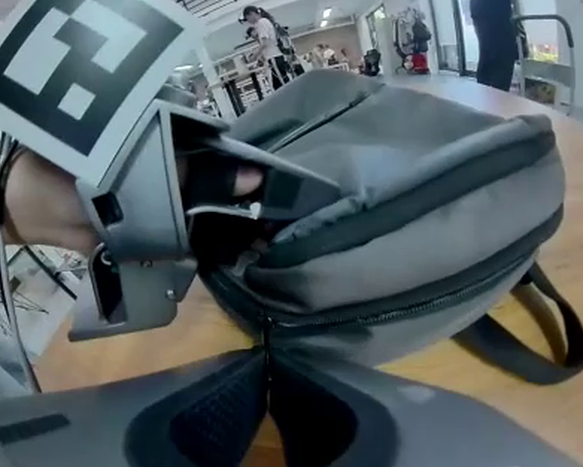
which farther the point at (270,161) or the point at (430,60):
the point at (430,60)
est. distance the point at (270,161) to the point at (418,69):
20.6 feet
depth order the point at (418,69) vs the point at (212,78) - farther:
the point at (212,78)
